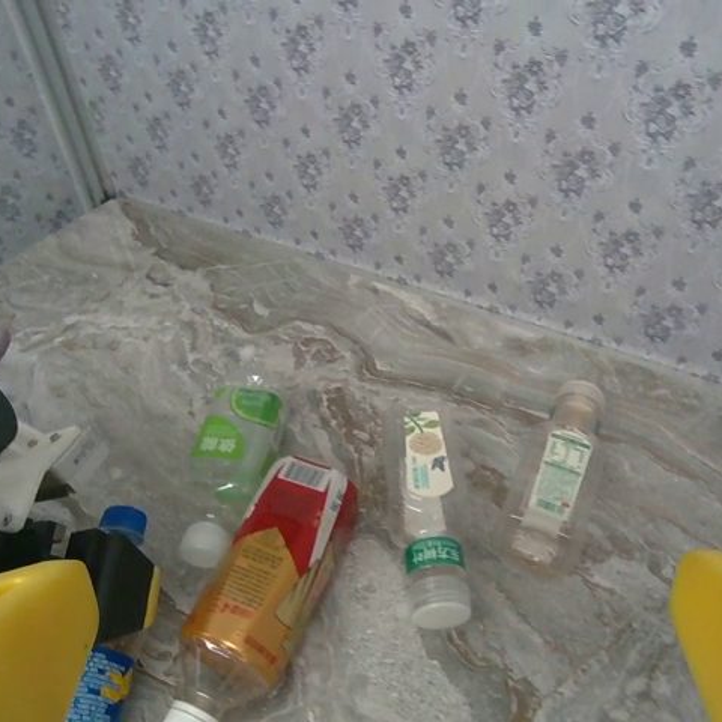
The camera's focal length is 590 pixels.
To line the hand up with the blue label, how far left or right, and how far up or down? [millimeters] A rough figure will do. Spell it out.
One hundred fifty millimetres to the left, two hundred twenty-seven millimetres down.

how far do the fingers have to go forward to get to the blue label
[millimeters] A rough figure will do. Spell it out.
One hundred forty-seven millimetres.

